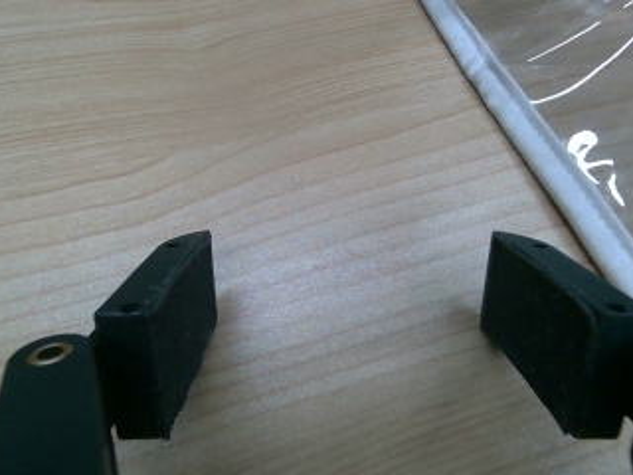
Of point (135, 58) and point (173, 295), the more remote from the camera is point (135, 58).
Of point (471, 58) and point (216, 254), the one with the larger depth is point (471, 58).
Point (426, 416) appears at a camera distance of 12.6 cm.
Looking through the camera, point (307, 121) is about 17.2 cm away.
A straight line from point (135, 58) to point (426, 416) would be 17.6 cm long.
